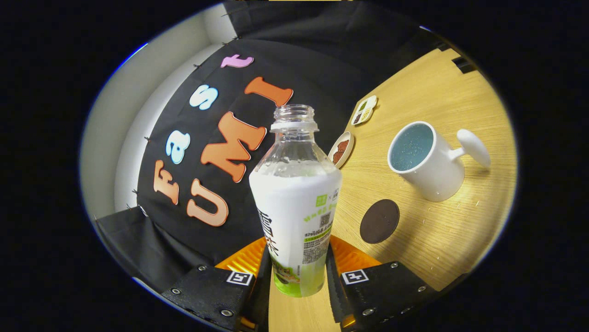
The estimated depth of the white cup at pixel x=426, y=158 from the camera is 9.2 cm.
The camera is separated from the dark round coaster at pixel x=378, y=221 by 22.9 cm.
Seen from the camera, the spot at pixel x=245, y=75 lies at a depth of 78.7 cm.
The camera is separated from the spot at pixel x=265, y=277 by 7.6 cm.
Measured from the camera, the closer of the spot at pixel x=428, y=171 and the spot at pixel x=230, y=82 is the spot at pixel x=428, y=171.
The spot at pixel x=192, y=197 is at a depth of 77.3 cm.
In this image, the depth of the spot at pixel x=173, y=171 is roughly 76.8 cm.
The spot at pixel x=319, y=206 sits 8.2 cm from the camera.
